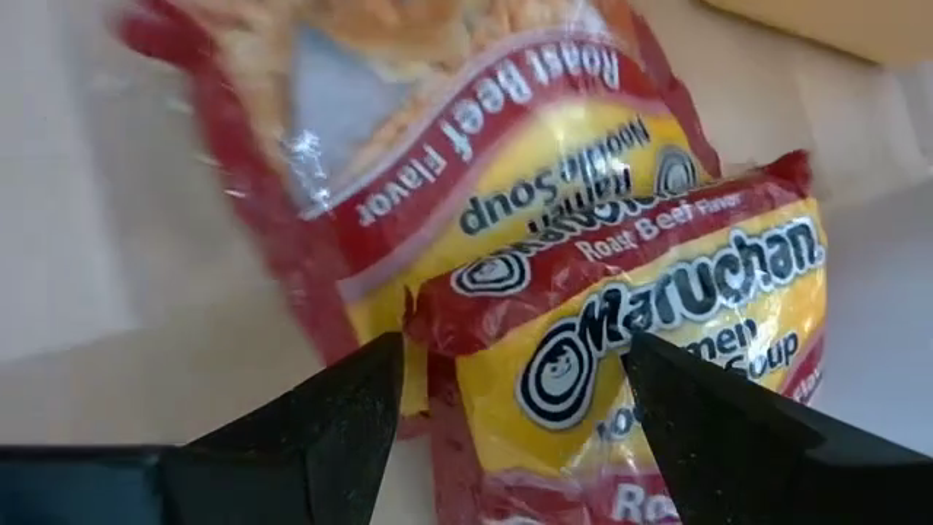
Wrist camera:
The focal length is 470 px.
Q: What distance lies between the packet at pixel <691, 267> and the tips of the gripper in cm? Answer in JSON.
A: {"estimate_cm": 5.0}
